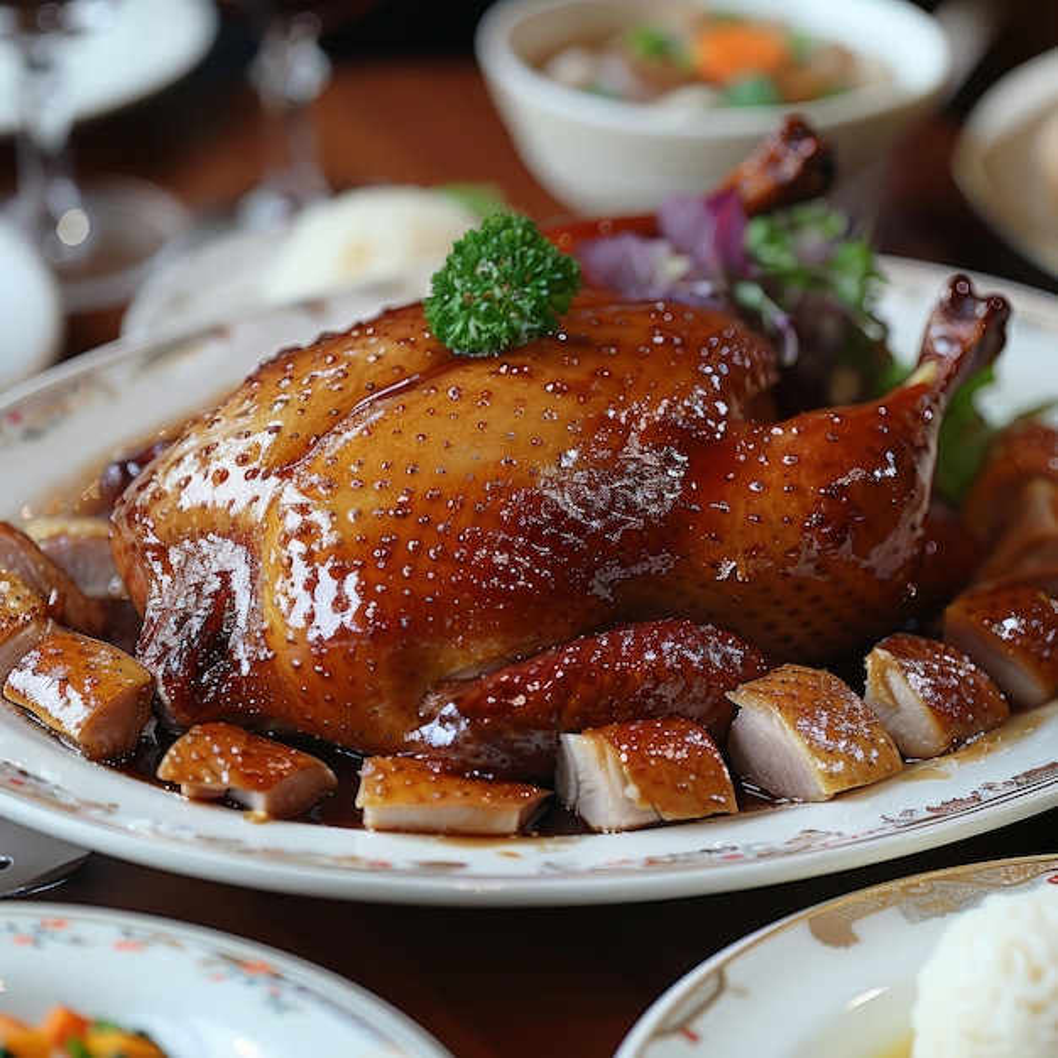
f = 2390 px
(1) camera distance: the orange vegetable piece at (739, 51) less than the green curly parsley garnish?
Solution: nope
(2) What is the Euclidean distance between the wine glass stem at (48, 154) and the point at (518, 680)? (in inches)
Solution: 19.4
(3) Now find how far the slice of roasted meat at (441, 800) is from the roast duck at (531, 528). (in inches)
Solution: 3.2
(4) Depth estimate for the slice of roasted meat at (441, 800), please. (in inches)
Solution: 25.2
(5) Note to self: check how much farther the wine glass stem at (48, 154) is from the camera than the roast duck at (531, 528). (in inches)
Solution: 15.3
